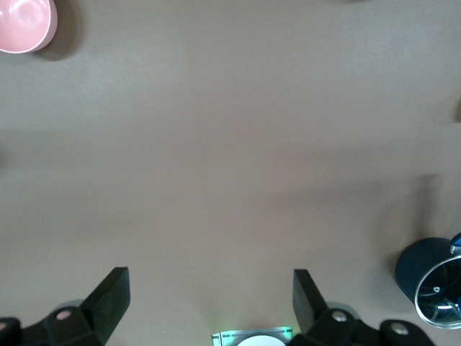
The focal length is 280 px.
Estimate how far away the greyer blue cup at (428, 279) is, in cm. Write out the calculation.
True span ≈ 17.1 cm
Opposite edges: (428, 238), (428, 323)
Span in pixels = 323 − 238 = 85 px
Depth = focal length × true span ÷ span in pixels = 280 × 17.1 ÷ 85 = 56.3 cm
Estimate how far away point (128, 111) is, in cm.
53.2
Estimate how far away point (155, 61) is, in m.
0.507
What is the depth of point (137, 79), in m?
0.516
